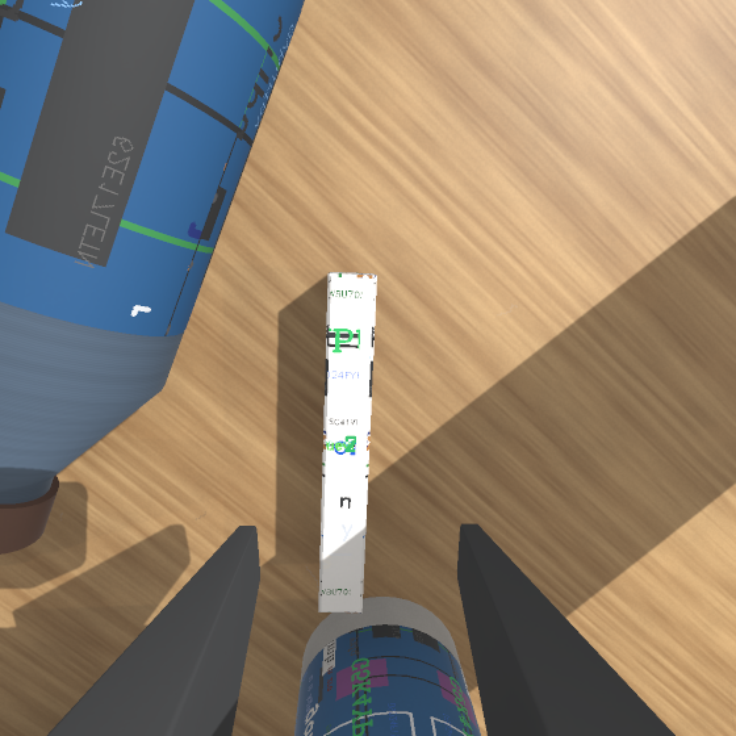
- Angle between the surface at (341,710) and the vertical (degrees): 0 degrees
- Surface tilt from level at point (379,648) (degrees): 90 degrees
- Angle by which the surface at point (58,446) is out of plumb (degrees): 33 degrees
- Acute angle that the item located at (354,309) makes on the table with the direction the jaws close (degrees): 88 degrees
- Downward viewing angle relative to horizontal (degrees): 79 degrees
